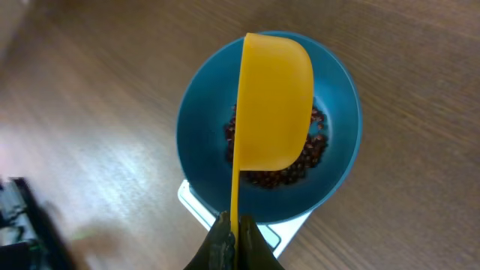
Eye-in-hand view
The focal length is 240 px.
pre-approach end effector alignment for the white scale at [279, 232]: 45 millimetres to the right and 138 millimetres down
the teal-blue bowl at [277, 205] distance along gripper axis: 109 millimetres
fingers to the white scale forward along the approach axis: 126 millimetres
L/R of the yellow scoop w.r.t. gripper: right
the teal-blue bowl lateral side vs the fingertips: right
the yellow scoop up/down from approach axis (gripper frame): 48 millimetres up
